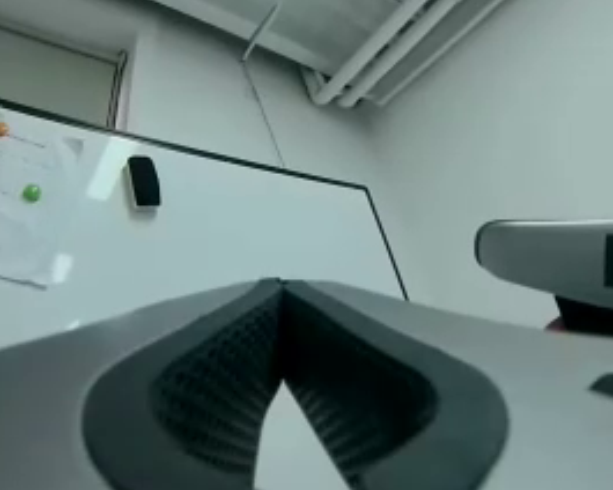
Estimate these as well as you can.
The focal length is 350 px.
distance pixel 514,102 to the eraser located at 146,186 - 183 cm.
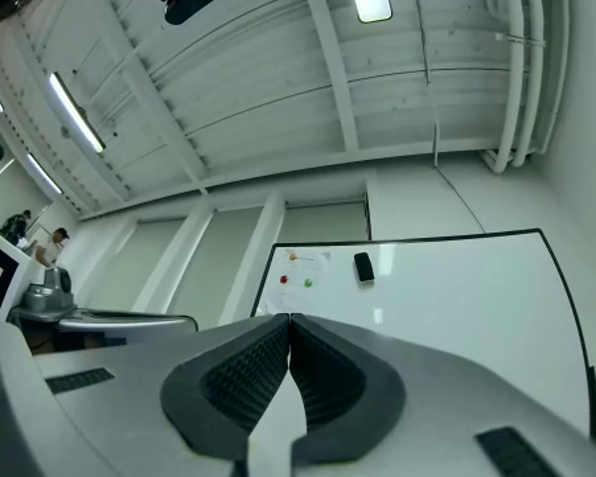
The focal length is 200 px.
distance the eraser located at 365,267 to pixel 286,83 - 151 cm.
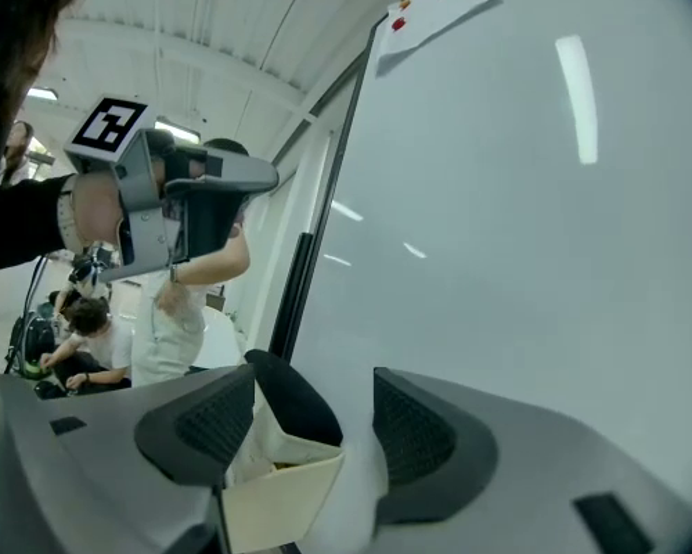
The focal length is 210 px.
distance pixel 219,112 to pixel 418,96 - 294 cm.
